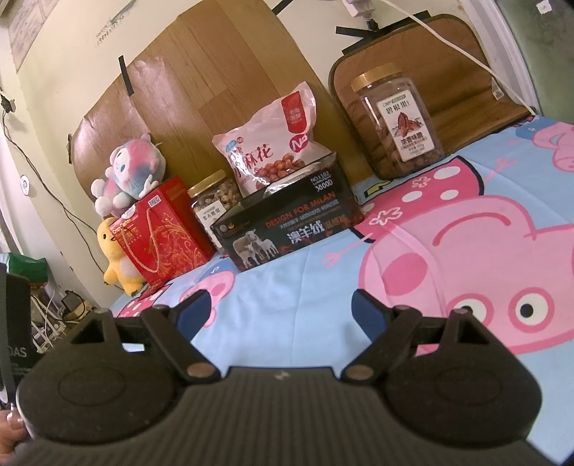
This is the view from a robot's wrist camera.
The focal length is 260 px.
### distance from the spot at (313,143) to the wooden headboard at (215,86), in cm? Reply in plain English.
My estimate is 26.1 centimeters.

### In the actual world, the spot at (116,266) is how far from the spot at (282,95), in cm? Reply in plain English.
59.5 centimeters

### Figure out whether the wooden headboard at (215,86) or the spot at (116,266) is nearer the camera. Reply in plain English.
I'd say the wooden headboard at (215,86).

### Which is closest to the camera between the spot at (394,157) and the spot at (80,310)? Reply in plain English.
The spot at (394,157) sits closer.

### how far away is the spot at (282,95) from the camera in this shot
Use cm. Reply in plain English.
Somewhere near 50.6 centimeters.

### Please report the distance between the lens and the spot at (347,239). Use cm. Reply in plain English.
Close to 30.6 centimeters.

